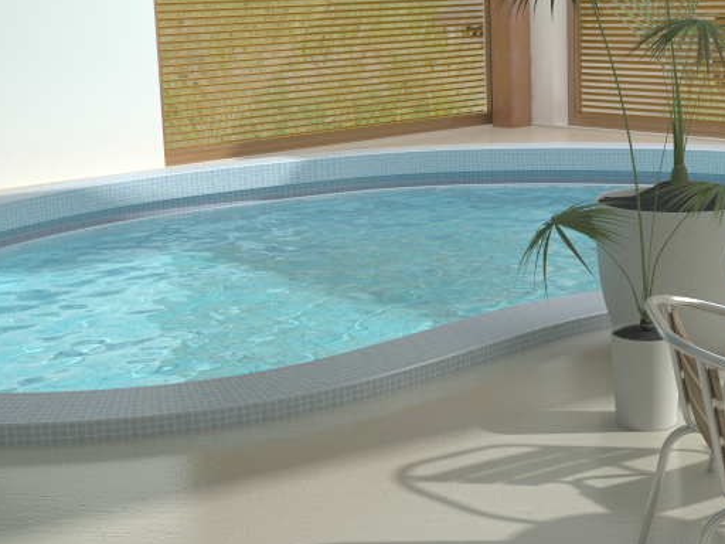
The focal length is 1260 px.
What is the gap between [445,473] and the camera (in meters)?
4.03

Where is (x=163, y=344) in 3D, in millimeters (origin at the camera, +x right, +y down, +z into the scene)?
(-1029, 376, 6601)

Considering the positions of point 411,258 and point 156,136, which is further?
point 156,136

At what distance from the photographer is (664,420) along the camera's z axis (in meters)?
4.30

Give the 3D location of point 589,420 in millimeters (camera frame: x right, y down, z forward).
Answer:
(806, 524, 4440)

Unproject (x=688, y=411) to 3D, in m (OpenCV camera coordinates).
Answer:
(0.86, 0.37, 3.30)

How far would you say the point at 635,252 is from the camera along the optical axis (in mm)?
4868

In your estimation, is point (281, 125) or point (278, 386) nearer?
point (278, 386)

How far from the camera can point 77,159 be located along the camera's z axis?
35.1 feet

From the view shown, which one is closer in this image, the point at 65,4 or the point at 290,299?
the point at 290,299

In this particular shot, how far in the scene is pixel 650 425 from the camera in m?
4.29

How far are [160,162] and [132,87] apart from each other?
71cm

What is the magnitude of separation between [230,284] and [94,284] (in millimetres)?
888

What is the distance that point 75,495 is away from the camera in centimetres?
401

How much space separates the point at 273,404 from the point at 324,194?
660cm

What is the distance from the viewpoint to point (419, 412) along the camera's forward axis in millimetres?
4604

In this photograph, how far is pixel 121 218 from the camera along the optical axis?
1026 cm

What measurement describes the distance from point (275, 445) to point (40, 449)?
82cm

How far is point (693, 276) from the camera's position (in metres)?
4.81

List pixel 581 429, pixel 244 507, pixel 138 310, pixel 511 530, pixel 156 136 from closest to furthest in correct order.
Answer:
pixel 511 530 → pixel 244 507 → pixel 581 429 → pixel 138 310 → pixel 156 136

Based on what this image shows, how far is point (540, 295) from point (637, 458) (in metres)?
3.23

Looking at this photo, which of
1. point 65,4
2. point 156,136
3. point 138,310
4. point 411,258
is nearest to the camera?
point 138,310

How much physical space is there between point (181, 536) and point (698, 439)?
1.74 m
